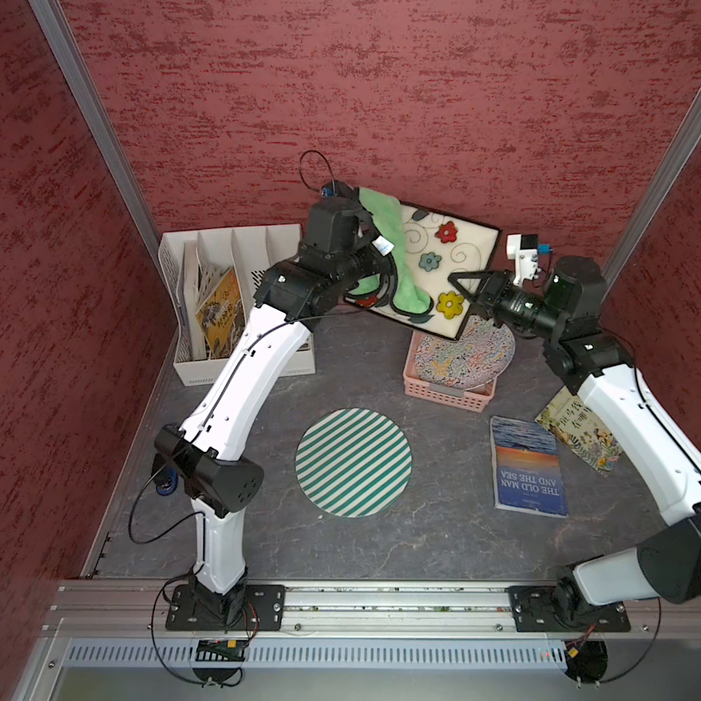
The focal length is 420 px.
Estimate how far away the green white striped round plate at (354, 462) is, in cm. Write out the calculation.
Actual size ≈ 24.9 cm
Endpoints: (314, 502), (394, 422)
Apparent size = sqrt((394 - 314)^2 + (502 - 422)^2) = 113 px
Depth = focal length * actual size / apparent size = 420 * 24.9 / 113 = 92.5 cm
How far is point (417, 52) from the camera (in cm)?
76.4
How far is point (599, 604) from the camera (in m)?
0.62
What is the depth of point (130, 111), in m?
0.85
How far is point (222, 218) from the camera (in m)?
1.04
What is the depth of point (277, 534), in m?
0.84
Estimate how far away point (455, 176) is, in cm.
95.0
